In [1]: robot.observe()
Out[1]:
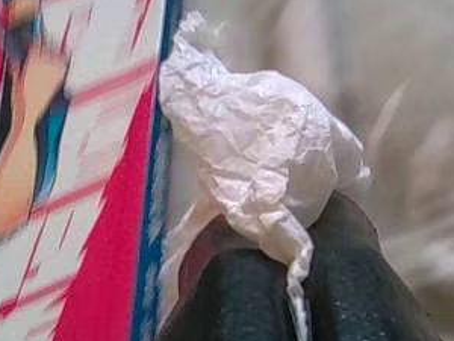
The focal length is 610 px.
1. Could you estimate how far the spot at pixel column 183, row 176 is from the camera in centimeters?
The depth is 15 cm.
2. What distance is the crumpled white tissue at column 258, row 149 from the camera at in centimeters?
It's 10 cm away.
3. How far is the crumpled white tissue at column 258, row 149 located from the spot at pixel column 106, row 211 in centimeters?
Best guess: 5 cm.
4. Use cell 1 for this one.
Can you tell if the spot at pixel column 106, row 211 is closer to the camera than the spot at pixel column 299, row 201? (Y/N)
N
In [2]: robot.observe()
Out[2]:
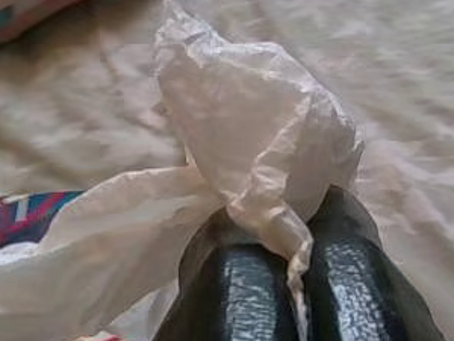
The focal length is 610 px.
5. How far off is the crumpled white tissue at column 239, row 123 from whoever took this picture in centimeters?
About 8 cm.
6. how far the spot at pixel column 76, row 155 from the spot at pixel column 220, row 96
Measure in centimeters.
About 31 cm apart.
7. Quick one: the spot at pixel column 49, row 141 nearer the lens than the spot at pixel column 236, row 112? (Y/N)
N
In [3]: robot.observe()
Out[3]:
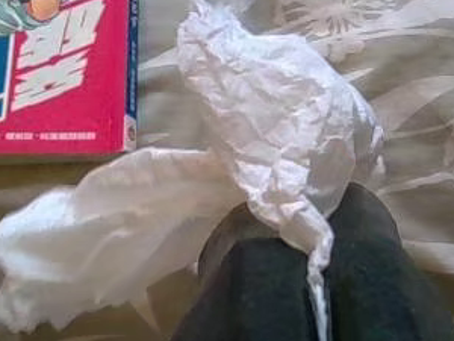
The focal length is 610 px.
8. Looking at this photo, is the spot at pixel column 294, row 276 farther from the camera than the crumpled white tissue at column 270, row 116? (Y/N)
N
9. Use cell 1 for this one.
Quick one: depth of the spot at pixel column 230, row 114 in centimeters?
Looks like 11 cm.
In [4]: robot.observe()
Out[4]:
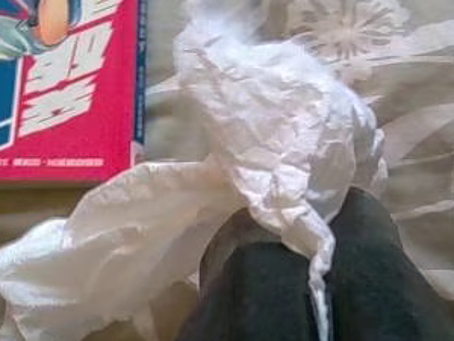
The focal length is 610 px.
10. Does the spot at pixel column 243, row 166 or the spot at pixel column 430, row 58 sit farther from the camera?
The spot at pixel column 430, row 58, by depth.
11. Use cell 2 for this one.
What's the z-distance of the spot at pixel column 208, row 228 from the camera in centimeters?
About 8 cm from the camera.
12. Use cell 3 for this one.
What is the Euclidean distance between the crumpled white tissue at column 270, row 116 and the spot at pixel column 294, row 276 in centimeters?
I get 3 cm.
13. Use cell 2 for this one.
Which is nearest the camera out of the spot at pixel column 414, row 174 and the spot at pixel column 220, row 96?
The spot at pixel column 220, row 96 is nearer the lens.
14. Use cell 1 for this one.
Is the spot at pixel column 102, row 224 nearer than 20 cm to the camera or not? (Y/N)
Y
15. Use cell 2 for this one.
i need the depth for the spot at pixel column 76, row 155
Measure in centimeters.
About 38 cm.
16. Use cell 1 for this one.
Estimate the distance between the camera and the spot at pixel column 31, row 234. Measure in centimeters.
14 cm from the camera.
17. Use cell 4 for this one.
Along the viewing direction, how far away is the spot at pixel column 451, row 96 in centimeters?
It's about 25 cm away.
